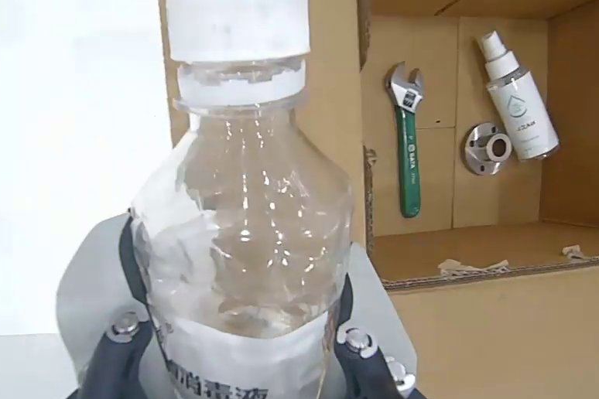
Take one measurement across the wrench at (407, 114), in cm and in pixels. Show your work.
Actual span ≈ 15.2 cm
Opposite edges: (401, 62), (420, 211)
Span in the image = sqrt((420 - 401)^2 + (211 - 62)^2) = 150 px
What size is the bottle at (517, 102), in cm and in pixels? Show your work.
Actual span ≈ 13.7 cm
Opposite edges: (487, 33), (543, 158)
Span in the image = sqrt((543 - 487)^2 + (158 - 33)^2) = 137 px
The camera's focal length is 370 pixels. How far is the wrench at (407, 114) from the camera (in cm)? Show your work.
Depth = focal length * actual span / span in the image = 370 * 15.2 / 150 = 37.5 cm
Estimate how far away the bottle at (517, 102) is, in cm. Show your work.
Depth = focal length * actual span / span in the image = 370 * 13.7 / 137 = 37.0 cm
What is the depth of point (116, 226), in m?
0.123
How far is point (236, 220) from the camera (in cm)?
8.3
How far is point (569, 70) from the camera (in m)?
0.358
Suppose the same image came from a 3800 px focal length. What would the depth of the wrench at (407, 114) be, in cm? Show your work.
Depth = focal length * actual span / span in the image = 3800 * 15.2 / 150 = 385.1 cm
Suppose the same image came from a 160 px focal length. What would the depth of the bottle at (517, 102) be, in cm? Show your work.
Depth = focal length * actual span / span in the image = 160 * 13.7 / 137 = 16.0 cm
